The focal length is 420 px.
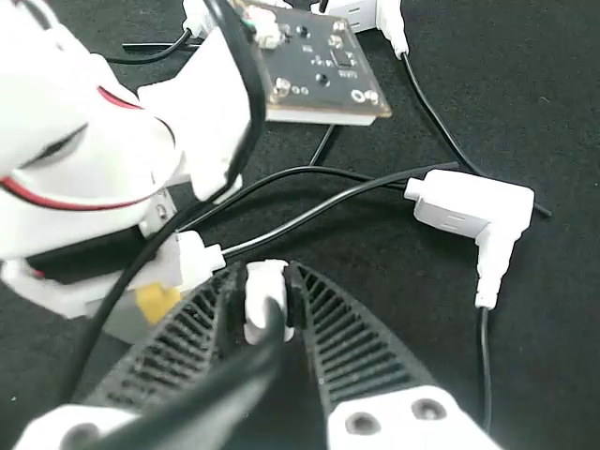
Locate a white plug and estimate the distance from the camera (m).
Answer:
(261, 292), 0.123 m

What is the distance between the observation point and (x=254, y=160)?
0.780 ft

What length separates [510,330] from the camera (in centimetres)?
19.6

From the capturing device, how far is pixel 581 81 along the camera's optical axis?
0.265m

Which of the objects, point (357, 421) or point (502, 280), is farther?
point (502, 280)

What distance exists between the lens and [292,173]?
0.231m

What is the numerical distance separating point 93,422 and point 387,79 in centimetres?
24.5

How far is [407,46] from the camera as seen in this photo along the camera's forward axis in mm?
266

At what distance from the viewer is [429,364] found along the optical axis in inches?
7.48

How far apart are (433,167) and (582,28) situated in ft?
0.536

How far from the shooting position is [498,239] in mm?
193

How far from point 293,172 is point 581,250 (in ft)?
0.494

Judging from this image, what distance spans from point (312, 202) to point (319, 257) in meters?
0.031

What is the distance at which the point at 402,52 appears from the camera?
0.266m

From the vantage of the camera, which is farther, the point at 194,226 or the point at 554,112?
the point at 554,112

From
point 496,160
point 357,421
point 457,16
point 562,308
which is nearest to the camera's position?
point 357,421

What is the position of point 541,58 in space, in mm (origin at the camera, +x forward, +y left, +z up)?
(273, -158, 102)

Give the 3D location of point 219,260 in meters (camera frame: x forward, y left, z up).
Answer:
(0.198, 0.035, -0.019)
